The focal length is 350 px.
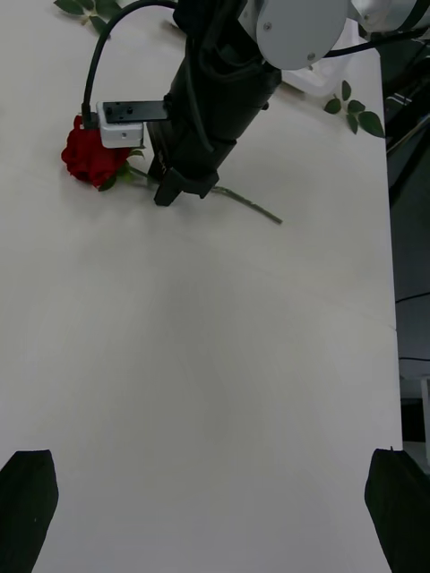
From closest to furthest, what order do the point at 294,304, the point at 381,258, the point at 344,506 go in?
the point at 344,506, the point at 294,304, the point at 381,258

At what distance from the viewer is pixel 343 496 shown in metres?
0.37

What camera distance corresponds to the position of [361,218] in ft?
1.92

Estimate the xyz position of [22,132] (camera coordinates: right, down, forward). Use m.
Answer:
(-0.234, -0.191, 0.428)

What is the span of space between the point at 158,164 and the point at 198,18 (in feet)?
0.58

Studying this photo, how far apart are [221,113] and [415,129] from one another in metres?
0.87

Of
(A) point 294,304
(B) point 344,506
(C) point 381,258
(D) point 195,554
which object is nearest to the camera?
(D) point 195,554

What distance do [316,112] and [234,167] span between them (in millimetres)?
282

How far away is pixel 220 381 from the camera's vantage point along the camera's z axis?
37.7cm

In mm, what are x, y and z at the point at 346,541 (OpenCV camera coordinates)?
(134, 257, 350)

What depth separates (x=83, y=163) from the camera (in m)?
0.39

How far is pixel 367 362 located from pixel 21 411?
0.40 meters

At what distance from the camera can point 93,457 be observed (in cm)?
30.6

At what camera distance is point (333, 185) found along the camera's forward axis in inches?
23.62

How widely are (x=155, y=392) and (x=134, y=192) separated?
0.25 meters

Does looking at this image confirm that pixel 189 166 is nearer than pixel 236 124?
No

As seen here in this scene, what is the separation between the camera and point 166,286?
404mm

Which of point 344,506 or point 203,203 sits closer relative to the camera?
point 344,506

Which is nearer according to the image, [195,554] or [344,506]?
[195,554]

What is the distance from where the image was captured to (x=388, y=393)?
1.473 ft

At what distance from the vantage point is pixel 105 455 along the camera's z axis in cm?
31.0

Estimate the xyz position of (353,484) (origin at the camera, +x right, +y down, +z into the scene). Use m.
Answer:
(0.152, 0.216, 0.378)

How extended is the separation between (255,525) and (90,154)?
1.360ft
